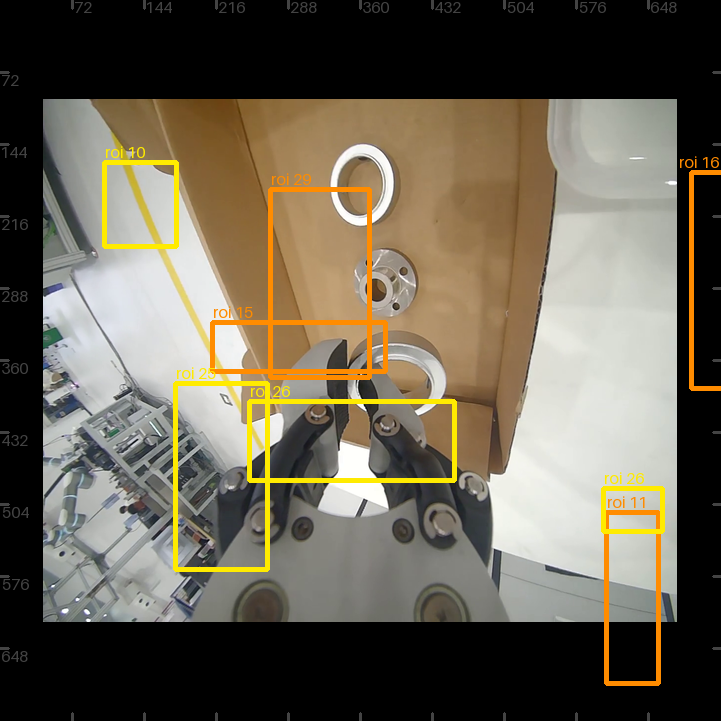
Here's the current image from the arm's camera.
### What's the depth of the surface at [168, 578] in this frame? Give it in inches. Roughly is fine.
154 inches

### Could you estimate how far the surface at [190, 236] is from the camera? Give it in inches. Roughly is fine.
51 inches

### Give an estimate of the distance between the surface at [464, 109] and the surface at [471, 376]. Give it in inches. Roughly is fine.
7 inches

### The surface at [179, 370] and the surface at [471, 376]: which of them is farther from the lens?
the surface at [179, 370]

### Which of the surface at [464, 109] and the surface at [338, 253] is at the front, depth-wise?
the surface at [464, 109]

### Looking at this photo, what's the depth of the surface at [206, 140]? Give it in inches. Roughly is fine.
7 inches

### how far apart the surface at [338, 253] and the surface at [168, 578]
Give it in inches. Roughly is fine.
252 inches

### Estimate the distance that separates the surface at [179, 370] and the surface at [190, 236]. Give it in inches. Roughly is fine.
61 inches

